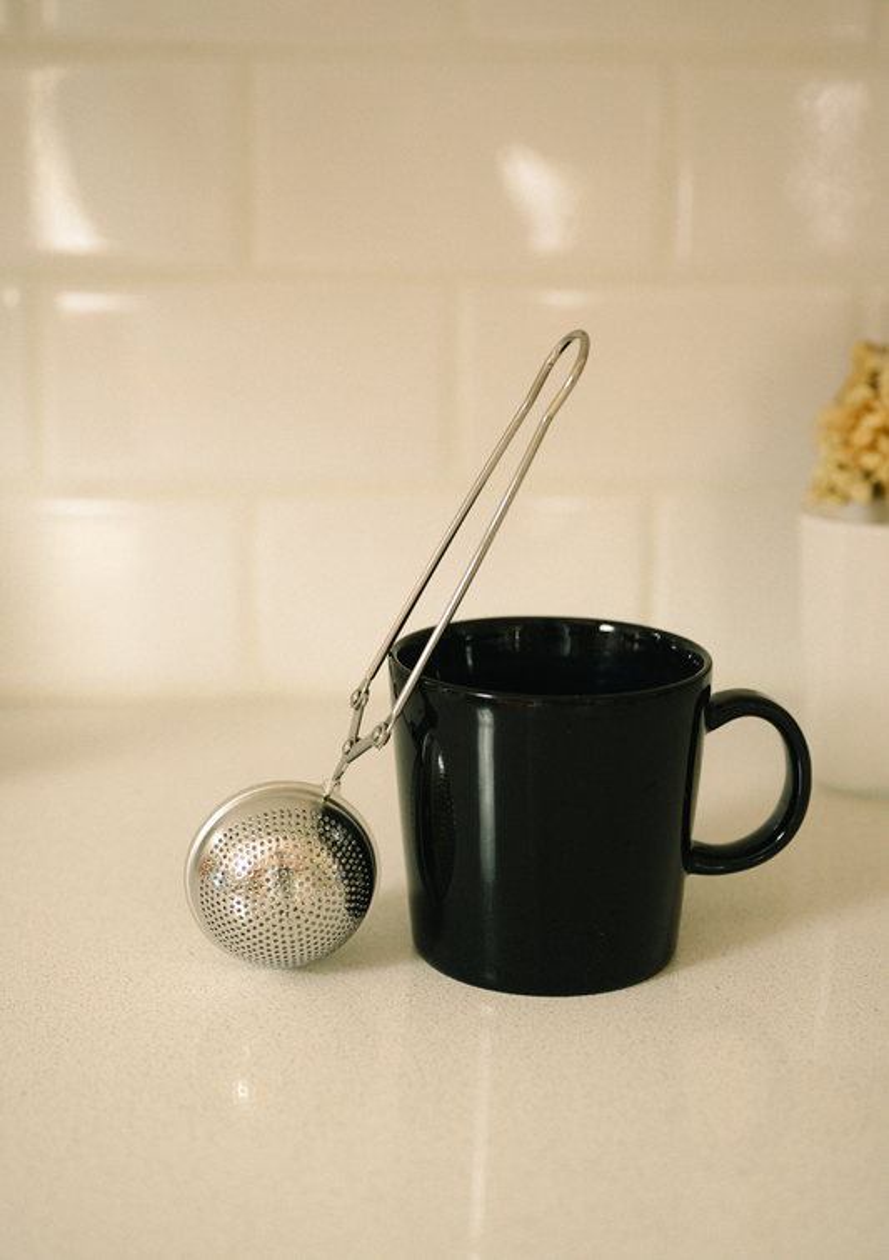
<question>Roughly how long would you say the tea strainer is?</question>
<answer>0.177 meters.</answer>
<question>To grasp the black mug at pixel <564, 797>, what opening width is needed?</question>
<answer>0.096 meters.</answer>
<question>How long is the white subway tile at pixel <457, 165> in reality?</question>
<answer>0.142 meters.</answer>
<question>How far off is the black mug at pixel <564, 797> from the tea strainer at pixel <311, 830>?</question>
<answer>0.065 meters.</answer>
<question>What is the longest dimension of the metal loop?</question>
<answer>0.136 meters.</answer>
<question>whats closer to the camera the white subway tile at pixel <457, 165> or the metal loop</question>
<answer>The metal loop.</answer>
